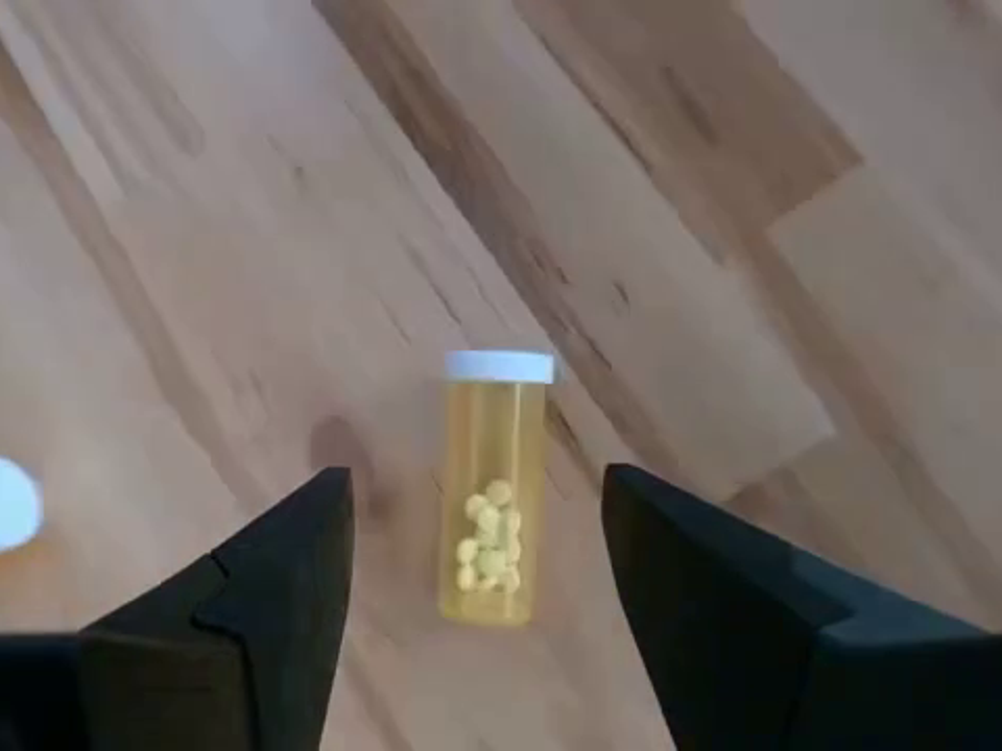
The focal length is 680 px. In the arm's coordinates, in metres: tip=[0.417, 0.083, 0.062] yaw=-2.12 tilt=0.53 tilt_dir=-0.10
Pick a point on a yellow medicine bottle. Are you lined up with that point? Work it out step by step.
Yellow medicine bottle: at (497, 491)
Spot straight below the gripper: (529, 478)
Gap right in the image ≈ -0.007 m
Gap up in the image ≈ -0.003 m
Image right, in the arm's axes = (cos(yaw), sin(yaw)) = (cos(-2.12), sin(-2.12)) = (-0.522, -0.853)
Image up, in the arm's axes = (-sin(yaw), cos(yaw)) = (0.853, -0.522)
Move = gap right * image right + gap up * image up = -0.007 * (-0.522, -0.853) + (-0.003) * (0.853, -0.522) = (0.001, 0.008) m
Target = tip + move = (0.417, 0.083) + (0.001, 0.008) = (0.418, 0.091) m
Length of the move = sqrt(0.001^2 + 0.008^2) = 0.008 m
Lined up (within 0.02 m)? 0.008 < 0.02, so yes
